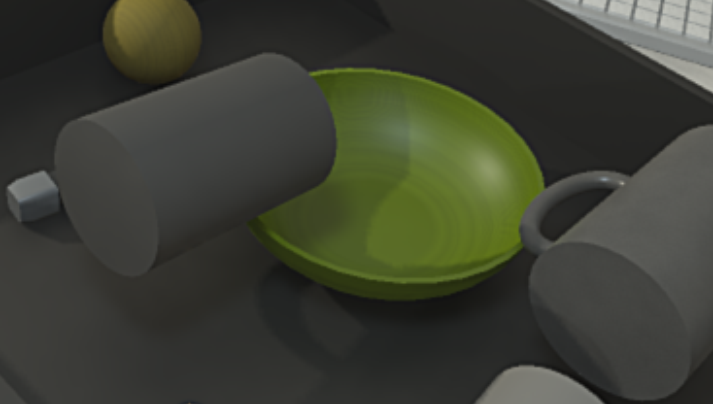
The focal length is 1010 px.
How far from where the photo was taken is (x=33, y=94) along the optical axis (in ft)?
1.90

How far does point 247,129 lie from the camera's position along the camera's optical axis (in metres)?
0.41

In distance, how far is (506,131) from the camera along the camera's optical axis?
54.8cm

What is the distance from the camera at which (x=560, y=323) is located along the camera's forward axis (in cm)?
44.2

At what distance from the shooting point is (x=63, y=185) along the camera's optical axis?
42.2 cm

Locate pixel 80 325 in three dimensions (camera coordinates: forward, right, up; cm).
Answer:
(46.2, -12.7, -5.6)

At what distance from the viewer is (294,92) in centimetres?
43.7

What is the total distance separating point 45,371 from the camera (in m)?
0.44

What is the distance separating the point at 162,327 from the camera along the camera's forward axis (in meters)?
0.47

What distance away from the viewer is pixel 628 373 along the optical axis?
16.82 inches
